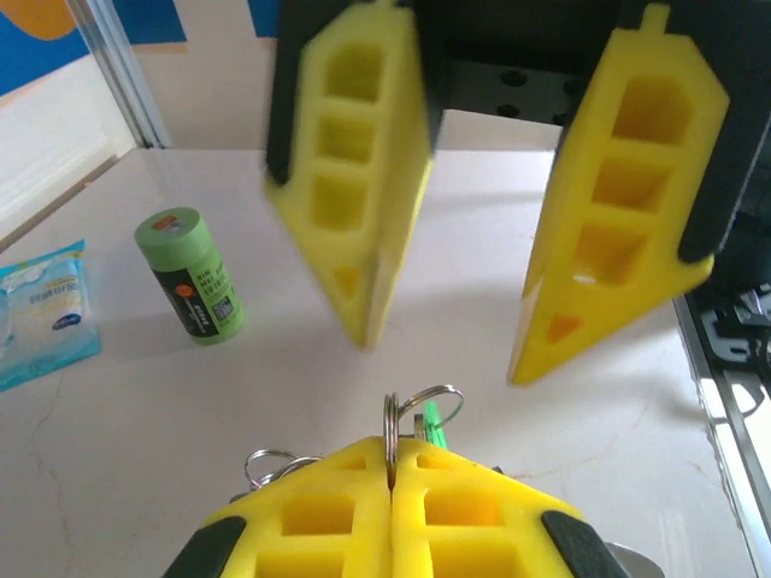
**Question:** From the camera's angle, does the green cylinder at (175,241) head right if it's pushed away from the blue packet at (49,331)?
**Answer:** yes

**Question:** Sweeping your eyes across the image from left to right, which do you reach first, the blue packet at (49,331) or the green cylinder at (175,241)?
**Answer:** the blue packet

